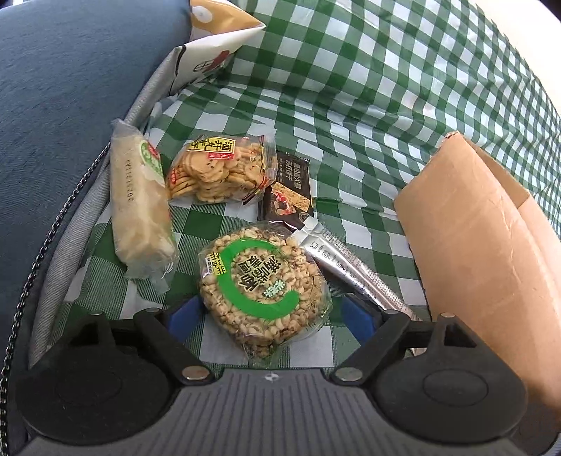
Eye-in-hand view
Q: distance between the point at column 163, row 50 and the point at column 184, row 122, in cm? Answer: Best guess: 9.0 centimeters.
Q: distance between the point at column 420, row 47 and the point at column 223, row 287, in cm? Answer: Best guess: 53.7 centimeters.
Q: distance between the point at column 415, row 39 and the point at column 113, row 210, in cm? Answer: Best guess: 55.0 centimeters.
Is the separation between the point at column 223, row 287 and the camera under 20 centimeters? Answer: yes
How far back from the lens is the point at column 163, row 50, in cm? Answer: That's 20.1 centimeters.
